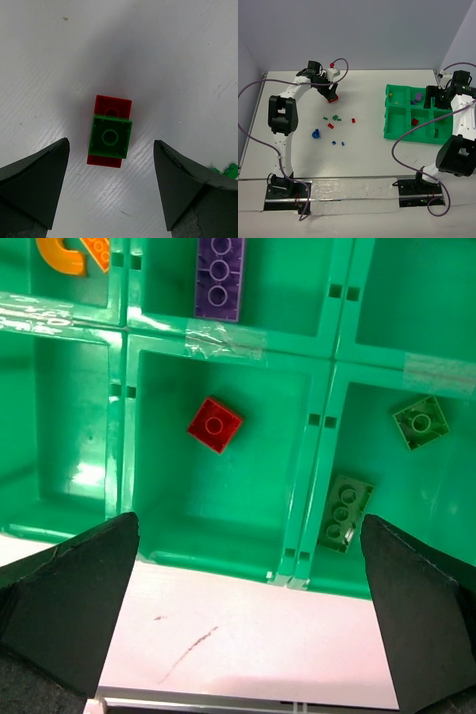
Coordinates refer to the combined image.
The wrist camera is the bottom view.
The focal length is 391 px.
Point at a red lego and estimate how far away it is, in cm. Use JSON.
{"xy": [214, 424], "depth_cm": 29.6}
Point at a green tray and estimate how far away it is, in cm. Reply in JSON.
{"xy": [125, 406], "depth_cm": 23.8}
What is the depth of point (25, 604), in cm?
8.0
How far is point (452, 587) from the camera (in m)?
0.08
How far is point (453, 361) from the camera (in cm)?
21.2
